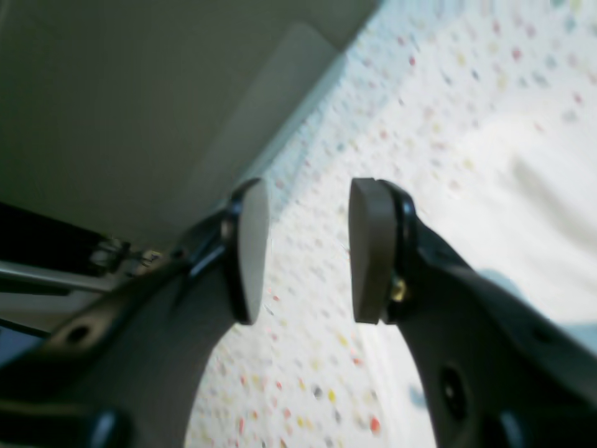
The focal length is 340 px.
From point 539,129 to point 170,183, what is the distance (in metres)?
0.70

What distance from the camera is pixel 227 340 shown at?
584 mm

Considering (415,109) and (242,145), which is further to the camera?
(242,145)

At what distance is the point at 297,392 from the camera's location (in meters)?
0.40

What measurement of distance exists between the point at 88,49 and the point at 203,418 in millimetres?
641

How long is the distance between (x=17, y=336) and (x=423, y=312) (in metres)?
1.04

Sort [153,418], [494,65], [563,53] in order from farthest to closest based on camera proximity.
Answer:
[494,65] → [563,53] → [153,418]

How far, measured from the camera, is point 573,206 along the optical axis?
0.24 meters

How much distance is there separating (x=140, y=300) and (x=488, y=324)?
6.7 cm

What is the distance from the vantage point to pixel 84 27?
0.57m

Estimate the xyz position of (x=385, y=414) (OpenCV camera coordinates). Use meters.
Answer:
(0.080, 0.173, 0.301)

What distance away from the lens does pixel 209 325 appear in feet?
0.30

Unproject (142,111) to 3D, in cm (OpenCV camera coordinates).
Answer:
(-30.0, -21.7, 67.0)

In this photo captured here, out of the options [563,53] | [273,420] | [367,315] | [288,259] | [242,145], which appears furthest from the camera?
[242,145]

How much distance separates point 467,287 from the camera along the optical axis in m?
0.07

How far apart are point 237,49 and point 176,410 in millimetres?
657

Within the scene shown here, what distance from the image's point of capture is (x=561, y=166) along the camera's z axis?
0.25m

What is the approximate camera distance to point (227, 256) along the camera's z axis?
9.0 centimetres

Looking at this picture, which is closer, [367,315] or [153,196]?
[367,315]

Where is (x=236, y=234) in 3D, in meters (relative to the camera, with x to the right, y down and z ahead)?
(-0.016, 0.003, 0.091)

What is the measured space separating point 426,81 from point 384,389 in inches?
14.22

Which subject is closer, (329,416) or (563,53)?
(563,53)

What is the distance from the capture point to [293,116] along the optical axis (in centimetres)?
71.7
